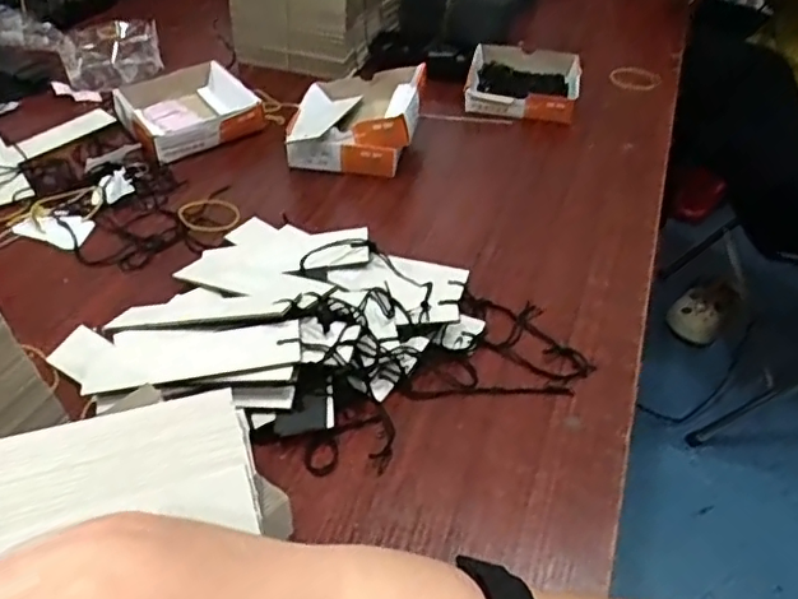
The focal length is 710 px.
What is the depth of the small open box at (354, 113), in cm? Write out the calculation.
Edge pixels: (288, 123), (417, 123)
Physical size ≈ 12.1 cm
Size in the image = 417 - 288 = 129 px
Distance from the camera = focal length · physical size / size in the image = 710 · 12.1 / 129 = 66.6 cm
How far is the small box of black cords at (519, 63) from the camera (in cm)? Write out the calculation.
Edge pixels: (466, 76), (580, 90)
Physical size ≈ 12.4 cm
Size in the image = √((580 - 466)² + (90 - 76)²) = 115 px
Distance from the camera = focal length · physical size / size in the image = 710 · 12.4 / 115 = 76.6 cm
